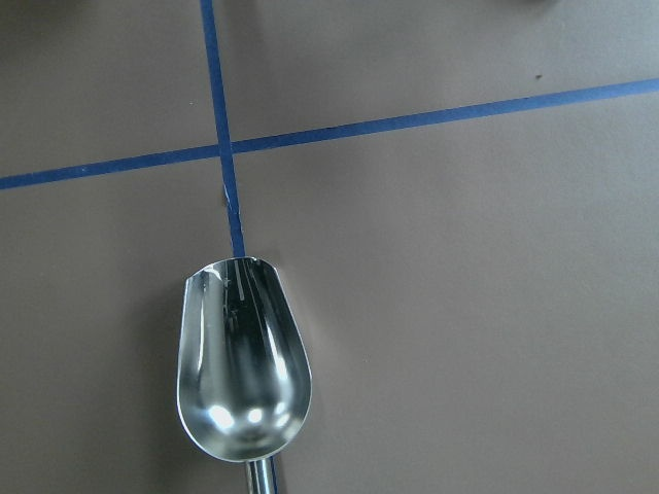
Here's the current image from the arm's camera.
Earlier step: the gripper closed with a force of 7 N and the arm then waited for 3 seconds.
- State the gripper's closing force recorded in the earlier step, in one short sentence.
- The gripper's closing force was 7 N.
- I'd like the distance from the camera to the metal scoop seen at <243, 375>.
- 0.352 meters
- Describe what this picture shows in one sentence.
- A shiny metal scoop lies on a greyish-brown tiled surface with blue lines between the tiles.
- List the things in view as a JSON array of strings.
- ["metal scoop", "tiled surface", "blue lines"]
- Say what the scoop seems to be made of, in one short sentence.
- The scoop seems to be made of shiny metal, probably stainless steel.
